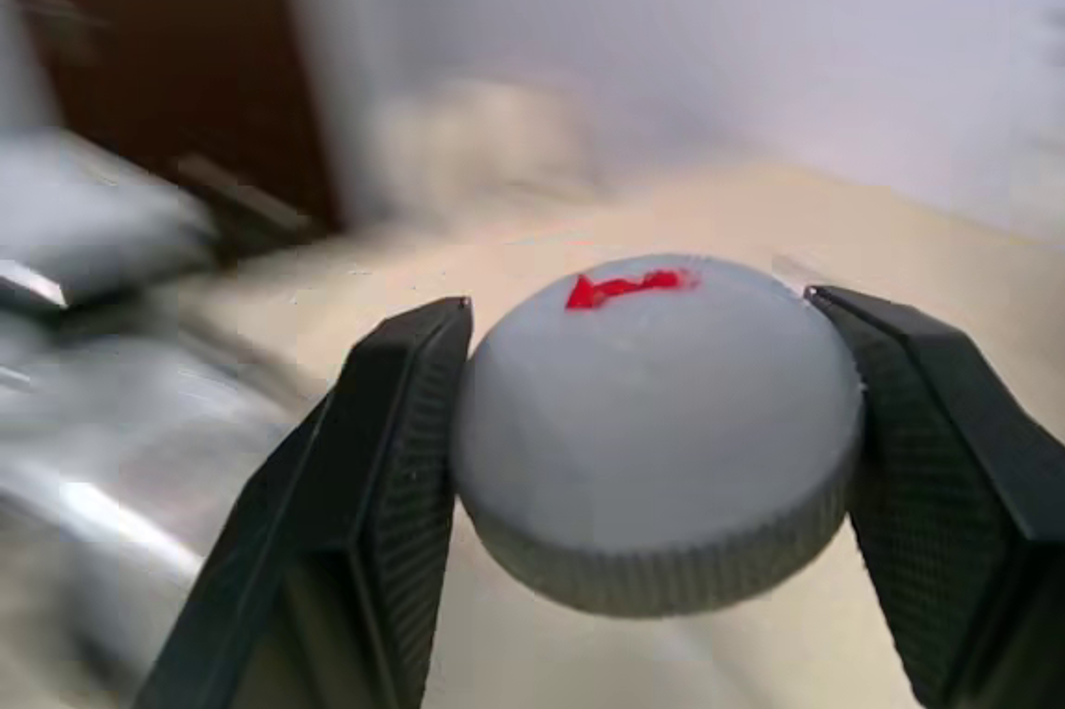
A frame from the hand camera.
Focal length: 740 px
How wide does the lid measure (meters)? Return JSON. Answer: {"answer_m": 0.043}
How far from the camera would you say the lid is (meters)? Return JSON. Answer: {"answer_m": 0.073}
